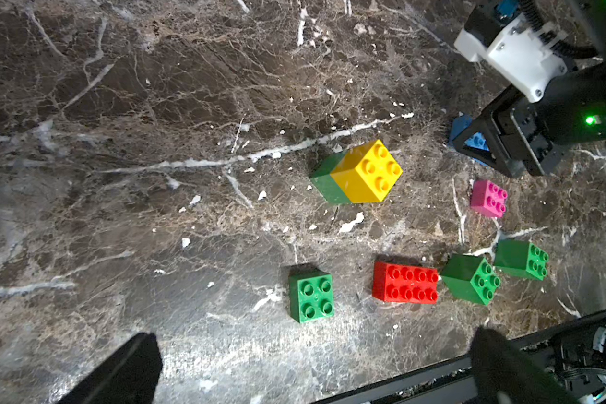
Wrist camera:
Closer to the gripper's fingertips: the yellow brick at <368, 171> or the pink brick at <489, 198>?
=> The yellow brick
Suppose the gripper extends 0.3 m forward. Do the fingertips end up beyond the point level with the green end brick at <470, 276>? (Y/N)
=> Y
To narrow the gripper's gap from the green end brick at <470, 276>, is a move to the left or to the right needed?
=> Right
